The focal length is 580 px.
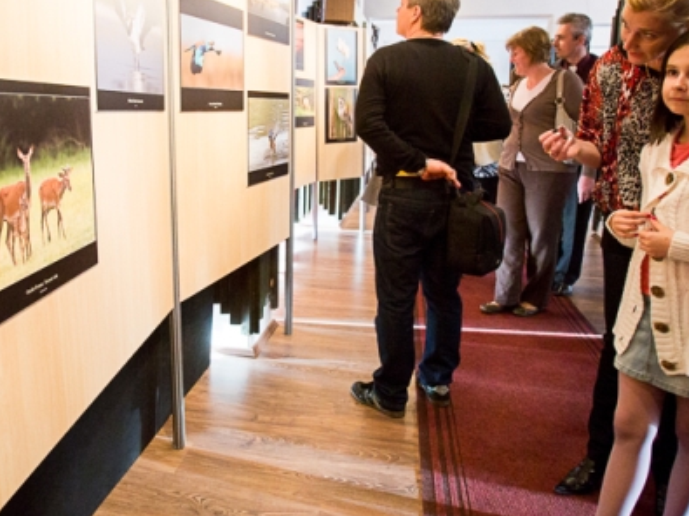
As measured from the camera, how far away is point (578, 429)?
2.70 metres

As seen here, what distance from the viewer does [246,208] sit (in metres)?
2.67

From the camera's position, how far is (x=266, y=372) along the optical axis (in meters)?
3.03

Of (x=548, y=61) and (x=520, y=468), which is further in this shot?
(x=548, y=61)

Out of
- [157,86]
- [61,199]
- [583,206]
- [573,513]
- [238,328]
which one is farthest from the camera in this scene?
[583,206]

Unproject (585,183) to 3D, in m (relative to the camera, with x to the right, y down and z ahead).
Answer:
(1.13, -0.37, 2.96)

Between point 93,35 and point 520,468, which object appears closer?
point 93,35

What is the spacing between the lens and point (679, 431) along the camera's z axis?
1.63 m

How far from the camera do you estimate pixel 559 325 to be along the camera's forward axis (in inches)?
152

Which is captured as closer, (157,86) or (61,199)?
(61,199)

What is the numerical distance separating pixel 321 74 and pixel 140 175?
315 cm

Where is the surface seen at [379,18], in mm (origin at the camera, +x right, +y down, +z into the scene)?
(739, -5346, 12736)

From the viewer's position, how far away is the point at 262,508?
2.03 meters

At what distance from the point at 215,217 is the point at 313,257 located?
3.04m

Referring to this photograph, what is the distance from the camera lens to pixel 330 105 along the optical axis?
4.79 metres

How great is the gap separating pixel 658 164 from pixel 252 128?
5.32 ft

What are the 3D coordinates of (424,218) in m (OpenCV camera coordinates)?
(0.30, -0.16, 2.35)

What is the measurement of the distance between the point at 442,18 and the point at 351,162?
9.73 feet

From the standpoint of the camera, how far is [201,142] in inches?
84.9

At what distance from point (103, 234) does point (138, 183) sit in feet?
0.93

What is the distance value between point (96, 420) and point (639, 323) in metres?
1.60

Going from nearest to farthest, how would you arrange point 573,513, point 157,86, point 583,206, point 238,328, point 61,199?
point 61,199, point 157,86, point 573,513, point 238,328, point 583,206

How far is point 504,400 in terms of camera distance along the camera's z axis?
290cm
